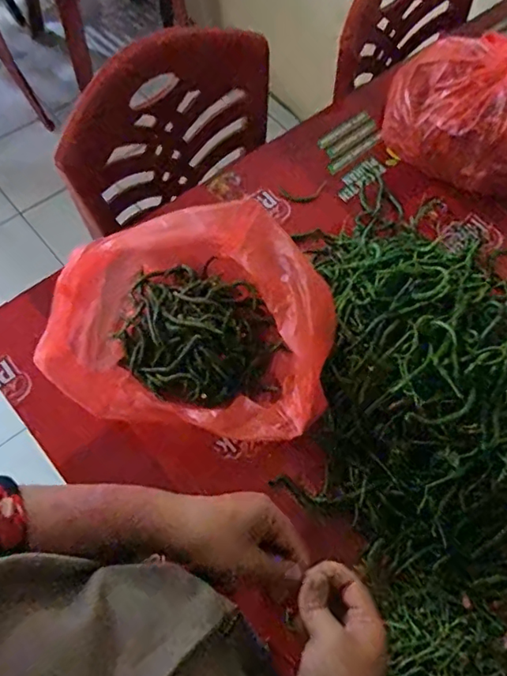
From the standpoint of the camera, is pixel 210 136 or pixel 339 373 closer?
pixel 339 373

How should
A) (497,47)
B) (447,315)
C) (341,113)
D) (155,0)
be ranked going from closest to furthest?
1. (447,315)
2. (497,47)
3. (341,113)
4. (155,0)

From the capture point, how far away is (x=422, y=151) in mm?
775

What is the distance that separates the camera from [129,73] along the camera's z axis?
0.745 meters

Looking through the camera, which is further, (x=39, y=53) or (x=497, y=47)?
(x=39, y=53)

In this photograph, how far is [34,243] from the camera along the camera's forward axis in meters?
1.696

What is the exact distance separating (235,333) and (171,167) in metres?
0.403

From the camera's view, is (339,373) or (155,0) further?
(155,0)

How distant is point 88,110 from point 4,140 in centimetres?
124.3

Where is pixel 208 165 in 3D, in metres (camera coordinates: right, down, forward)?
(-0.083, -0.315, 0.964)

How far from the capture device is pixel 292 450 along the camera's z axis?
2.070 ft

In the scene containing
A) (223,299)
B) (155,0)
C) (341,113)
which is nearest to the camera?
(223,299)

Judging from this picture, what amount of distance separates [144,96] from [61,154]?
0.503ft

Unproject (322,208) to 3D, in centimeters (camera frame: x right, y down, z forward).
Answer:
(10.6, -20.0, 81.1)

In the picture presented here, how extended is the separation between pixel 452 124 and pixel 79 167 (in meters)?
0.541

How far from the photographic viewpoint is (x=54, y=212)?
170.9 cm

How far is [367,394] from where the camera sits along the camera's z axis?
1.999ft

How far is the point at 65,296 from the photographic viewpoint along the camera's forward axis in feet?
1.747

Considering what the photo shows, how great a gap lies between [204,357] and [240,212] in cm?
17.9

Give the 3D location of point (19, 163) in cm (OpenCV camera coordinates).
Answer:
(-78.6, -58.5, 177.0)

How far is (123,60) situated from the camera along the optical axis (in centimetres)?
72.9

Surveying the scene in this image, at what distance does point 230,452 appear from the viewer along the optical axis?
2.115ft

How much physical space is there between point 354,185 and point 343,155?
6.3cm
